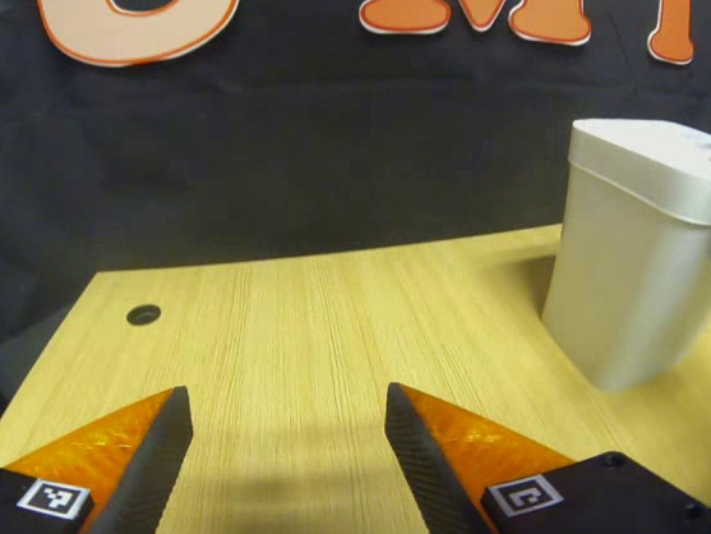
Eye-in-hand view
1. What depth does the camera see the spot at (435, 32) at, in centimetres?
The depth is 40.3 centimetres.
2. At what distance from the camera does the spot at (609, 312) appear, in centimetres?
Around 30.8 centimetres.
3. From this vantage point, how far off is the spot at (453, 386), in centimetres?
Roughly 37.2 centimetres from the viewpoint.
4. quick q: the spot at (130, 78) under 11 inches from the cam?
No
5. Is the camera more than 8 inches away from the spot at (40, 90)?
Yes
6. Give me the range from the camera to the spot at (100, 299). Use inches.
The depth is 19.5 inches.
